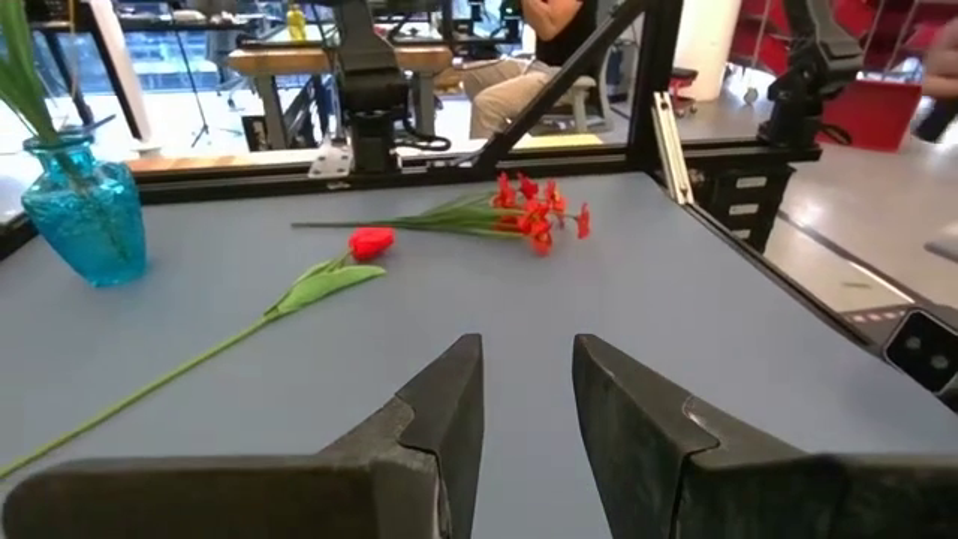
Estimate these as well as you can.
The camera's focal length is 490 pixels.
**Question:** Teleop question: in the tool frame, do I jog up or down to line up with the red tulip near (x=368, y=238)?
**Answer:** down

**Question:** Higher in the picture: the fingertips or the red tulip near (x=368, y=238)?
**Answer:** the red tulip near (x=368, y=238)

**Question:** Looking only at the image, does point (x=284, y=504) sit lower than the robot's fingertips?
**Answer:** yes

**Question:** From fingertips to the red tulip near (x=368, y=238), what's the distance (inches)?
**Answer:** 14.7 in

